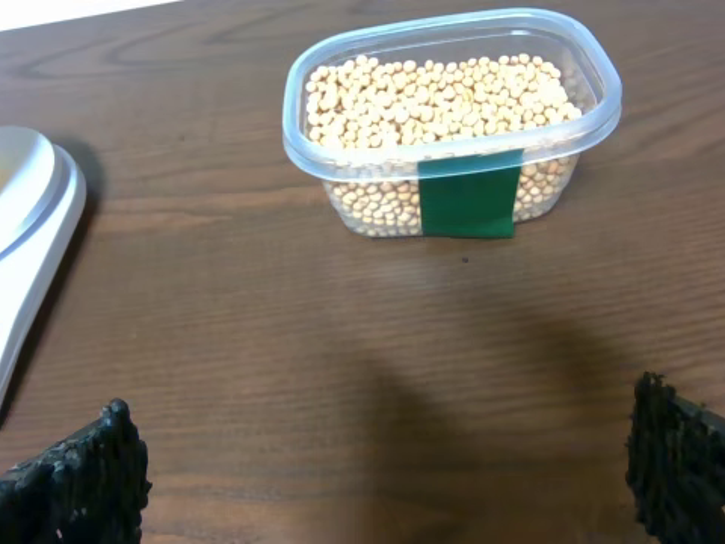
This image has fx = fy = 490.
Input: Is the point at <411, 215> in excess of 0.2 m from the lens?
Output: Yep
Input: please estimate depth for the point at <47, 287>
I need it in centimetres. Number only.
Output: 29.0
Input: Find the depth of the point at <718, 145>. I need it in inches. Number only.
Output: 11.0
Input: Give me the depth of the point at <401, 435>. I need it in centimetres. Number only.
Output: 20.6
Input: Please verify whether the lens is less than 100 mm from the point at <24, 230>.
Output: Nope
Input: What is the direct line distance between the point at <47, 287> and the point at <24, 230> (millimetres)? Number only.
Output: 35
